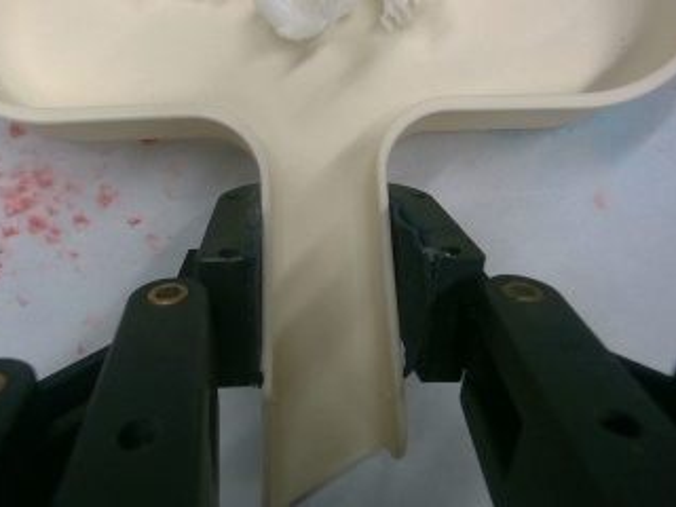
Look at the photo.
* **depth to the cream stem at (326, 349):** 0.094m
* **depth to the spot at (358, 222):** 0.099m
* **depth to the spot at (224, 134):** 0.091m
* **depth to the spot at (89, 334):** 0.104m
* **depth to the spot at (579, 167):** 0.119m
* **depth to the spot at (381, 220):** 0.089m
* **the spot at (472, 231) depth value:** 0.115m
